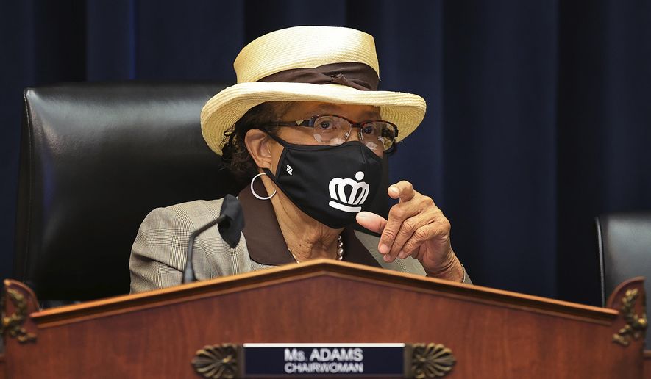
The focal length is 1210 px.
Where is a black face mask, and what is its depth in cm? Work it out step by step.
Location: (329, 180)
Edges: (262, 170), (376, 187)
Size in the image = √((376 - 262)² + (187 - 170)²) = 115 px
True size ≈ 17.0 cm
Depth = focal length · true size / size in the image = 1210 · 17.0 / 115 = 178.9 cm
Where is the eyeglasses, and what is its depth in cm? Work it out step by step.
Location: (343, 129)
Edges: (269, 123), (396, 136)
Size in the image = √((396 - 269)² + (136 - 123)²) = 128 px
True size ≈ 19.2 cm
Depth = focal length · true size / size in the image = 1210 · 19.2 / 128 = 181.5 cm
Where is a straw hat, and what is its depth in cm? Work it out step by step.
Location: (309, 79)
Edges: (207, 101), (419, 97)
Size in the image = √((419 - 207)² + (101 - 97)²) = 212 px
True size ≈ 32.4 cm
Depth = focal length · true size / size in the image = 1210 · 32.4 / 212 = 184.9 cm
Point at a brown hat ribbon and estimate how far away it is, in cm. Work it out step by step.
Location: (331, 75)
Edges: (259, 79), (378, 78)
Size in the image = √((378 - 259)² + (79 - 78)²) = 119 px
True size ≈ 18.1 cm
Depth = focal length · true size / size in the image = 1210 · 18.1 / 119 = 184.0 cm
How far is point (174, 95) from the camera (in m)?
1.951
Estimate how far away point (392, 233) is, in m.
1.655
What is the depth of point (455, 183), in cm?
238.1
